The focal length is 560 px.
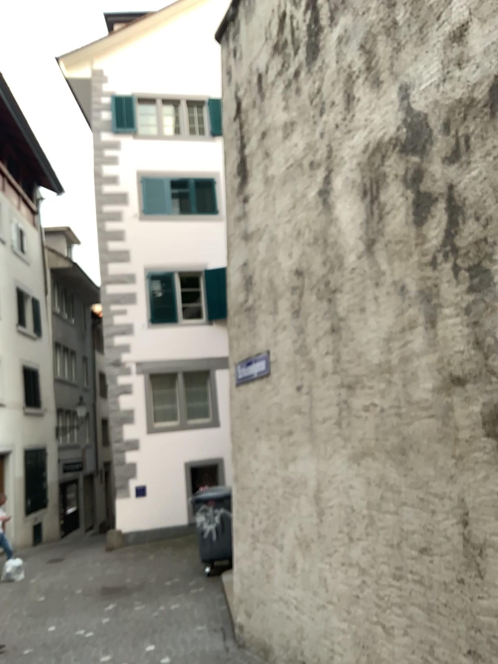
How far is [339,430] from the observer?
13.0 ft

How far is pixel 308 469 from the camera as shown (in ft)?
14.4

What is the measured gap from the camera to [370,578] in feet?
11.6

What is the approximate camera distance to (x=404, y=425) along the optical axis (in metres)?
3.30

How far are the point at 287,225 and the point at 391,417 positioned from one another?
2181 mm

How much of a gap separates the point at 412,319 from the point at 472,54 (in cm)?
141

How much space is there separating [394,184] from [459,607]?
2382 mm

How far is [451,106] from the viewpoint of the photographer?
2.98m

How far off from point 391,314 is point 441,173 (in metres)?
0.86

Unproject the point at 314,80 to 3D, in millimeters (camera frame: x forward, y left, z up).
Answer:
(4594, -525, 2053)

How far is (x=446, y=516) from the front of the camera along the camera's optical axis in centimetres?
295

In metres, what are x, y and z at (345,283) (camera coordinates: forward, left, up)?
(3.95, -0.67, 0.34)

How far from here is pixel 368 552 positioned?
11.8 feet

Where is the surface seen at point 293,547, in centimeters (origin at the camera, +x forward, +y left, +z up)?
(456, -35, -177)

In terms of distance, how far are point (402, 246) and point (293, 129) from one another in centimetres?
212

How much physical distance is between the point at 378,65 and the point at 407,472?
2.59 metres

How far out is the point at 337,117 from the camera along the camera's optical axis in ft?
13.6

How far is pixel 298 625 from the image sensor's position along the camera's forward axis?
4402 millimetres
